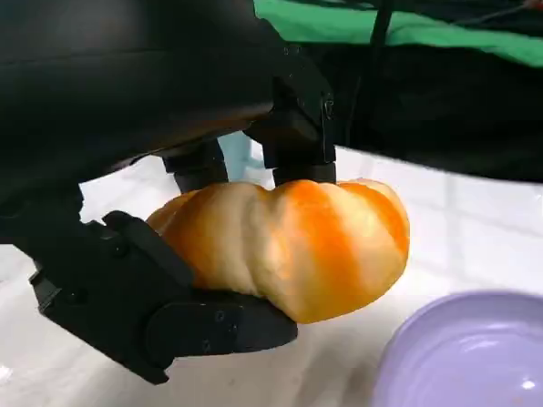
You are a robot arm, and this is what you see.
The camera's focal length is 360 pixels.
depth of the plate
Don't guess: give NOT_FOUND if it isn't shown.
~17.4 cm.
